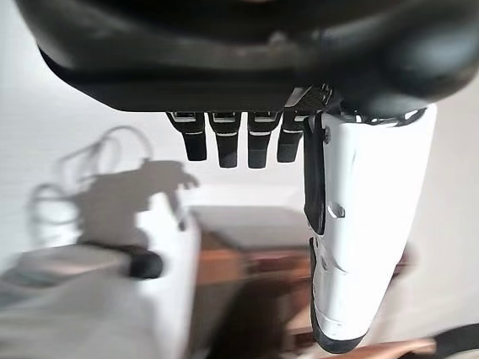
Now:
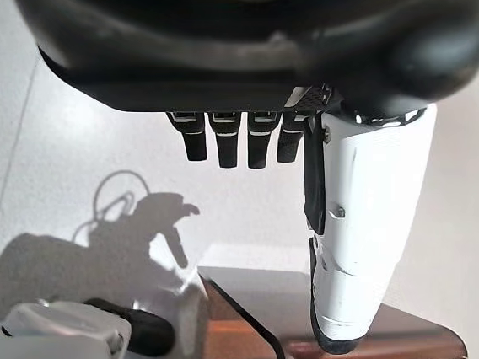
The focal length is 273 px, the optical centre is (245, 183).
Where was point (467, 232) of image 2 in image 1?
[443, 164]
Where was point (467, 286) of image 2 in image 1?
[438, 213]
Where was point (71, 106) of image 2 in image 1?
hidden
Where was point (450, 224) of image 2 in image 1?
[427, 157]
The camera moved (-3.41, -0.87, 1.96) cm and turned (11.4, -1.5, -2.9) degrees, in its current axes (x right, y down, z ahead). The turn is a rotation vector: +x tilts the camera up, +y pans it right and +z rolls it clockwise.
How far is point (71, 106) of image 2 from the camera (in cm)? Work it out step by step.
Same point in image 1: hidden, so can't triangulate
Depth ≈ 59.6 cm
